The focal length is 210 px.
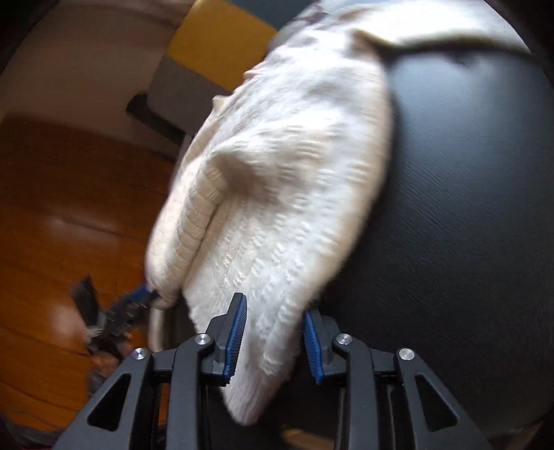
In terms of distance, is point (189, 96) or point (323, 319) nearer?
point (323, 319)

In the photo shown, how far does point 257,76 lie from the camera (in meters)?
0.297

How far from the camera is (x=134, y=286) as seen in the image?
1022mm

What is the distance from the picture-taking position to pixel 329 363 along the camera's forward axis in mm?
67

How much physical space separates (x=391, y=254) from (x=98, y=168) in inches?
63.81

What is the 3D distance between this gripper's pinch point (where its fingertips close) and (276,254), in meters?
0.029

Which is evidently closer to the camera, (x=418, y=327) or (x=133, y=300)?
(x=418, y=327)

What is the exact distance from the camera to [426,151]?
7.9cm

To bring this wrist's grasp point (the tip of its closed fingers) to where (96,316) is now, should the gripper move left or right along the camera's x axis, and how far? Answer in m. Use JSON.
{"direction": "left", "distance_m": 0.280}

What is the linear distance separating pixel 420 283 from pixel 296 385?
89mm

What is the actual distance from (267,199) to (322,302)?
85 mm

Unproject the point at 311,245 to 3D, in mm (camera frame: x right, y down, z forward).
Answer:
(21, 2, 110)

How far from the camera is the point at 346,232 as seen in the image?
0.100m

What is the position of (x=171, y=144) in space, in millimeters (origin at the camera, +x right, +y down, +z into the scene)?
(-823, -793, 1489)

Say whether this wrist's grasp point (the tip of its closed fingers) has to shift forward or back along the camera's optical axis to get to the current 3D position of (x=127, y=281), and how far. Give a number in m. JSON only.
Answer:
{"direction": "forward", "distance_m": 0.876}

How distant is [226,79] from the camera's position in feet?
2.588

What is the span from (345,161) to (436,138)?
54 millimetres

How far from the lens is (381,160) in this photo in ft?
0.316

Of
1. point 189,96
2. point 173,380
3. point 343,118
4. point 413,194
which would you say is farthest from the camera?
point 189,96

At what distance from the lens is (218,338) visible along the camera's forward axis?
0.079 metres

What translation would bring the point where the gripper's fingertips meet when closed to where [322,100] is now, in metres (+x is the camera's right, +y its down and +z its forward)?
(0.037, -0.145, 0.007)

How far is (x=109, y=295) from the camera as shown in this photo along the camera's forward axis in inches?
35.39

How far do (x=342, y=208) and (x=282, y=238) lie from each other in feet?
0.145

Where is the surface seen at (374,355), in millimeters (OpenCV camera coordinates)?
(39, 44, 67)

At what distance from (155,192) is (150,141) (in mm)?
483

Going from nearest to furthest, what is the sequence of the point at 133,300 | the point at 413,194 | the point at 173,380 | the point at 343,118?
the point at 173,380 → the point at 413,194 → the point at 343,118 → the point at 133,300
